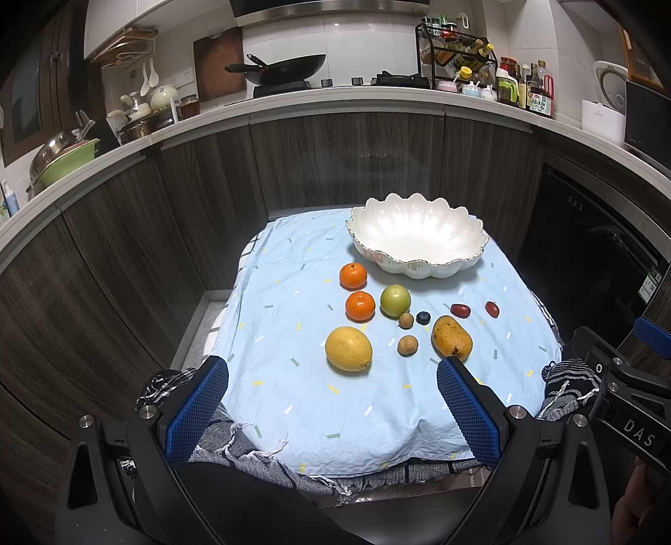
[INFO] which nearer the spot at (x=201, y=255) vs the spot at (x=142, y=182): The spot at (x=142, y=182).
[INFO] the spot at (x=472, y=252) distance from viewpoint: 44.8 cm.
[INFO] the spot at (x=114, y=269) distance to camera: 54.5 cm.
